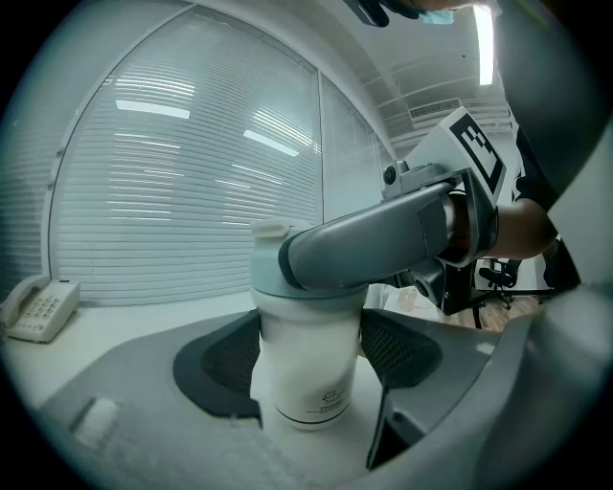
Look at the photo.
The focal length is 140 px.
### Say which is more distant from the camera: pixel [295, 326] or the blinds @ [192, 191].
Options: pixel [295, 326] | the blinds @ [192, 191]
the blinds @ [192, 191]

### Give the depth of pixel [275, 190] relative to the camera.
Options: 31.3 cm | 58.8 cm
58.8 cm

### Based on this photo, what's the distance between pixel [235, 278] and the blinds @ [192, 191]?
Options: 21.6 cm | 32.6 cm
32.6 cm

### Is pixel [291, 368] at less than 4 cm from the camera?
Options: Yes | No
No

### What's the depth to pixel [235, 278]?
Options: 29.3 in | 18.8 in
18.8 in

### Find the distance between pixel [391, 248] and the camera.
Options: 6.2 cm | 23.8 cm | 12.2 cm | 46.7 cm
6.2 cm

